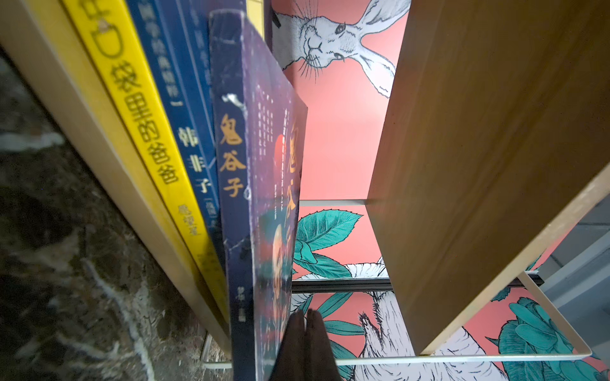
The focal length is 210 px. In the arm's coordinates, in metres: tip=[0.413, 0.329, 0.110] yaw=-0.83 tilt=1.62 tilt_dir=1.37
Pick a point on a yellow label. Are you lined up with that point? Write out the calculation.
Yellow label: pixel (102, 21)
Where the gripper would land if lowered straight down: (245, 321)
Offset right in the picture ≈ -0.083 m
Offset up in the picture ≈ -0.060 m (as if seen from straight overhead; perspective puts the point's pixel above the landing spot)
Picture right, in the arm's axes = (cos(yaw), sin(yaw)) = (cos(-0.83), sin(-0.83)) = (0.675, -0.738)
Picture up, in the arm's axes = (-sin(yaw), cos(yaw)) = (0.738, 0.675)
Move = offset right × picture right + offset up × picture up = -0.083 × (0.675, -0.738) + (-0.060) × (0.738, 0.675) = (-0.100, 0.021) m
Target = tip + move = (0.413, 0.329) + (-0.100, 0.021) = (0.313, 0.350) m
Length of the move = √((-0.100)² + 0.021²) = 0.102 m
Lined up (within 0.02 m)? 0.102 ≥ 0.02, so no
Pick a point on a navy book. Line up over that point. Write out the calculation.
Navy book: pixel (259, 107)
Where the gripper would land if lowered straight down: (245, 321)
Offset right in the picture ≈ -0.082 m (as if seen from straight overhead; perspective puts the point's pixel right of the landing spot)
Offset up in the picture ≈ -0.024 m (as if seen from straight overhead; perspective puts the point's pixel above the landing spot)
Picture right, in the arm's axes = (cos(yaw), sin(yaw)) = (cos(-0.83), sin(-0.83)) = (0.675, -0.738)
Picture up, in the arm's axes = (-sin(yaw), cos(yaw)) = (0.738, 0.675)
Move = offset right × picture right + offset up × picture up = -0.082 × (0.675, -0.738) + (-0.024) × (0.738, 0.675) = (-0.073, 0.044) m
Target = tip + move = (0.413, 0.329) + (-0.073, 0.044) = (0.340, 0.373) m
Length of the move = √((-0.073)² + 0.044²) = 0.085 m
Lined up before moving (within 0.02 m)? 0.085 ≥ 0.02, so no
